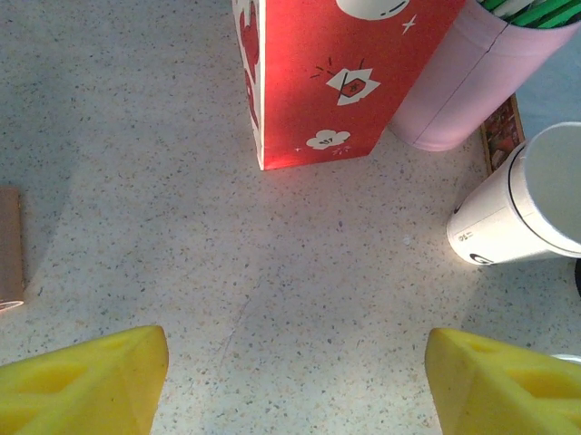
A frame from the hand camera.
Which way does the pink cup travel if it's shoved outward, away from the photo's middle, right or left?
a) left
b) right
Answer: b) right
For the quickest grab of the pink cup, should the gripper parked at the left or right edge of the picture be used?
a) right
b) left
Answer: a) right
